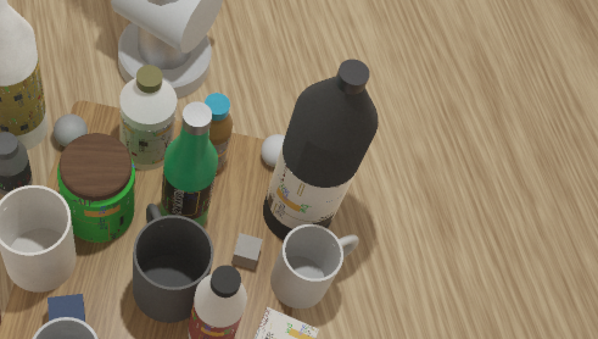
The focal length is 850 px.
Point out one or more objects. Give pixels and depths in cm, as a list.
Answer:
- bottle (9, 162): 96.6 cm
- mug (311, 261): 105.5 cm

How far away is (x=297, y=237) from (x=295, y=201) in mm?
49

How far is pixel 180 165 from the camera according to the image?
91.3cm

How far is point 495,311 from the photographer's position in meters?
1.073

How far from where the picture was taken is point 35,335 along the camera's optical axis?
2.803 ft

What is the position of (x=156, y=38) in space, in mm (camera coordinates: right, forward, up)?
(-178, 1058, 164)

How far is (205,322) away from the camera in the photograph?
35.09 inches

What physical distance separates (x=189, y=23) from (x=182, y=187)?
202 millimetres

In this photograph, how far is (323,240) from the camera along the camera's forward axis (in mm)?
1002

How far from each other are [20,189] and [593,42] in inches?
34.09

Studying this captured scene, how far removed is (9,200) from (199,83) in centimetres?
32.6

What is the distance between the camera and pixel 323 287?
0.975 metres

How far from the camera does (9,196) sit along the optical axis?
35.81 inches

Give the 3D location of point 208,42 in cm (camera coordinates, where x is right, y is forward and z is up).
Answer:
(-12.2, 115.0, 17.3)

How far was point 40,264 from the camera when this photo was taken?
35.67 inches
